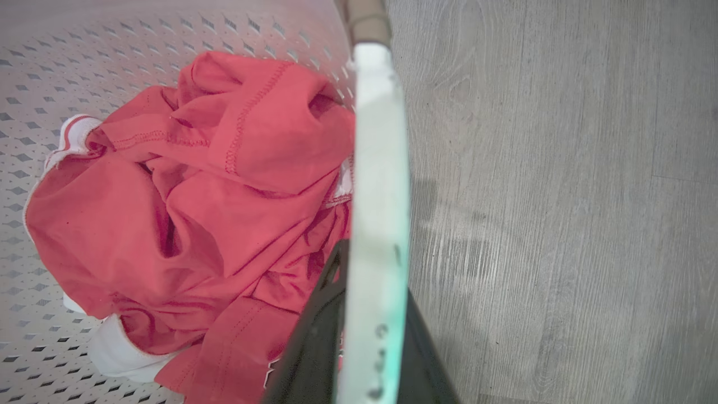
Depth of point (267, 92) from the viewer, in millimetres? 124 millimetres
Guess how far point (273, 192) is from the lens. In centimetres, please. 14.5 centimetres
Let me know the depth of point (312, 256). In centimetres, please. 17.1 centimetres
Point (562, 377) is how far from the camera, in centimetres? 33.9 centimetres
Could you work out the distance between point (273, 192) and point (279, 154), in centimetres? 2.7 centimetres
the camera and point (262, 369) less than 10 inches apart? yes
